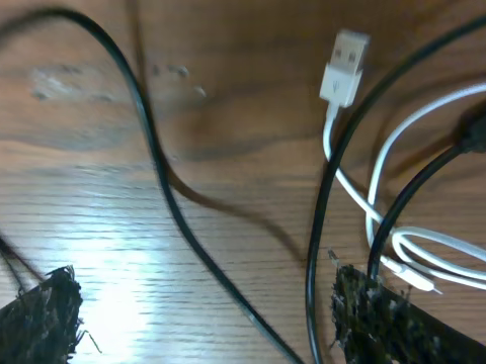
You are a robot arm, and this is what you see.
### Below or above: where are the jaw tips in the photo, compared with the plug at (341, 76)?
Below.

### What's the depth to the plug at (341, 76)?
12.9 centimeters.

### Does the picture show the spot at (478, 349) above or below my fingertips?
Below.

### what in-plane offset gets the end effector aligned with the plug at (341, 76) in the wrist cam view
Right by 5.6 centimeters, up by 5.5 centimeters.

